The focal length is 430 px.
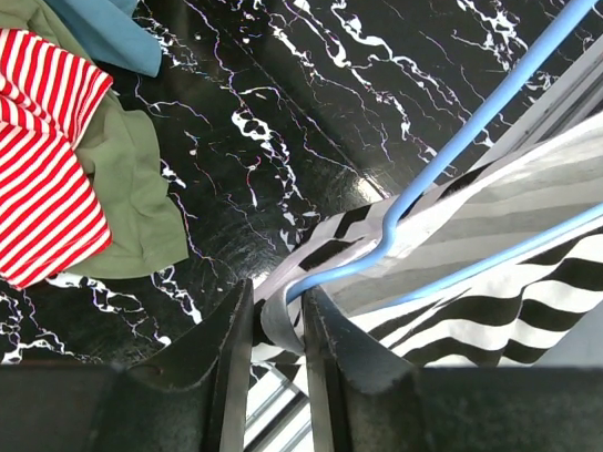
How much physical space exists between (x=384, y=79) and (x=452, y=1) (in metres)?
0.14

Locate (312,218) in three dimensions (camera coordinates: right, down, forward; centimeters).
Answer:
(1.0, -0.7, 41.5)

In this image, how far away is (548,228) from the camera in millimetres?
159

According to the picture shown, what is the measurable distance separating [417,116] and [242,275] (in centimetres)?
25.1

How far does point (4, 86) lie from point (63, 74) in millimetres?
46

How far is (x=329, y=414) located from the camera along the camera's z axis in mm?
67

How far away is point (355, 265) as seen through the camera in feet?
0.44

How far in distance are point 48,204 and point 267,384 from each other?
0.752ft

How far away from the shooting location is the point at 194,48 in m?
0.43

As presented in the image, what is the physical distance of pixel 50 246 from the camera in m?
0.33

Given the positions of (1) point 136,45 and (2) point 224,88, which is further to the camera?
(2) point 224,88

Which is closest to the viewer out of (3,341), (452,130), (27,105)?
(27,105)

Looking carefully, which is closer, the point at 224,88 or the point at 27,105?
the point at 27,105

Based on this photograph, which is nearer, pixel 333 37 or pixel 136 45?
pixel 136 45

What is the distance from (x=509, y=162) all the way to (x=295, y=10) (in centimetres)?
38.7

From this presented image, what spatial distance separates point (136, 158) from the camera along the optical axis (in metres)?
0.34

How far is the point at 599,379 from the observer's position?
0.03m

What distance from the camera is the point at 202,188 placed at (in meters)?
0.40

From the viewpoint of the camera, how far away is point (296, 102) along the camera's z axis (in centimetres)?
44.2

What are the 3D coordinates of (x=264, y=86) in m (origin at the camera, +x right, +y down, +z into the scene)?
(-0.038, -0.141, 0.439)

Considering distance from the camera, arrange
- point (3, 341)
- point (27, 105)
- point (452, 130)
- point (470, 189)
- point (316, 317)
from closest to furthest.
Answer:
point (316, 317), point (470, 189), point (27, 105), point (3, 341), point (452, 130)

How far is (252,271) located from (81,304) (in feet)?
0.48

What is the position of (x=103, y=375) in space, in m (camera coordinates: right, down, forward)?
(-0.015, 0.012, 0.033)
